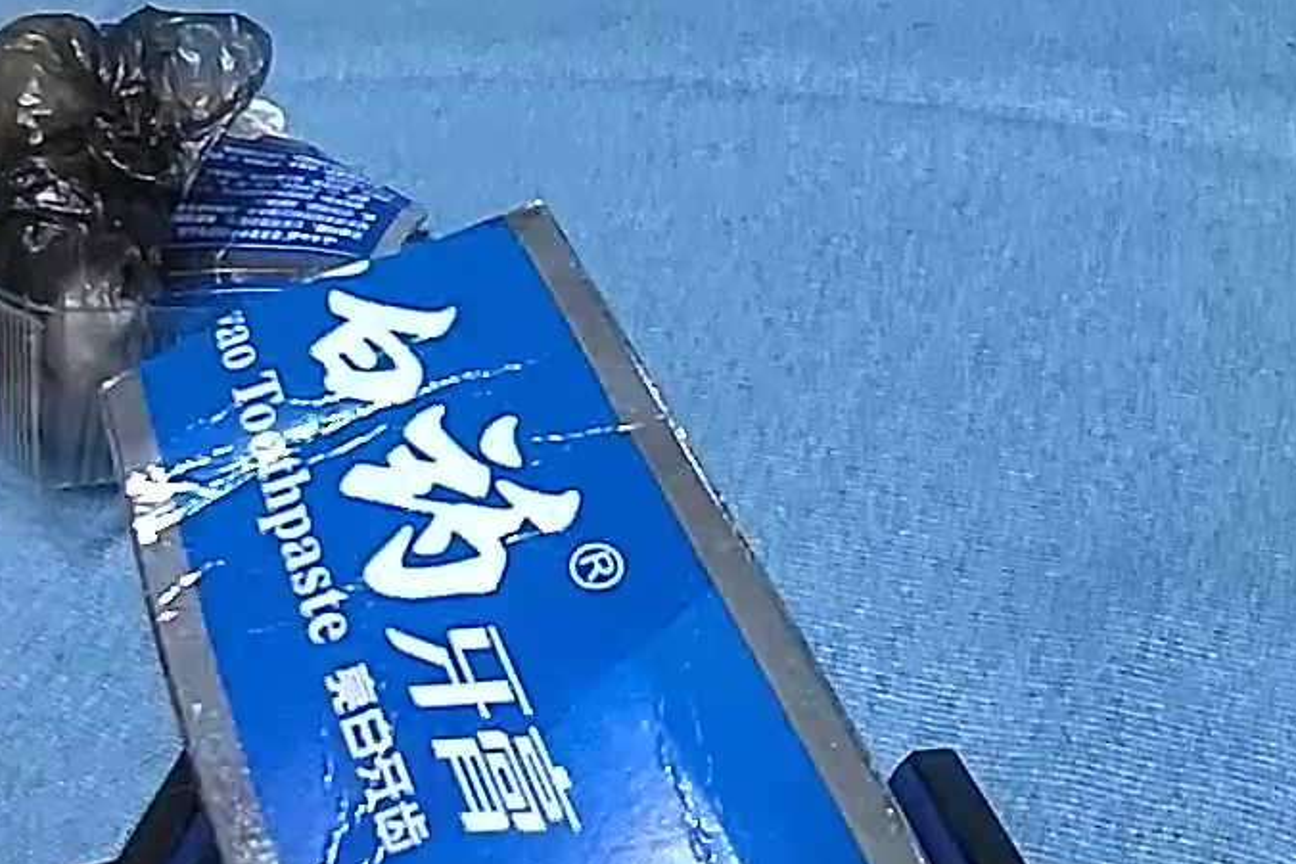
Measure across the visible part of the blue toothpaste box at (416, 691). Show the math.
Physical span: about 5.3 cm
Edges: (194, 763), (763, 580)
Span in pixels = sqrt((763 - 194)^2 + (763 - 580)^2) = 598 px
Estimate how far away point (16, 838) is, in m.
0.220
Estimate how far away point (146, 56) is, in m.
0.275
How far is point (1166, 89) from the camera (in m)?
0.266
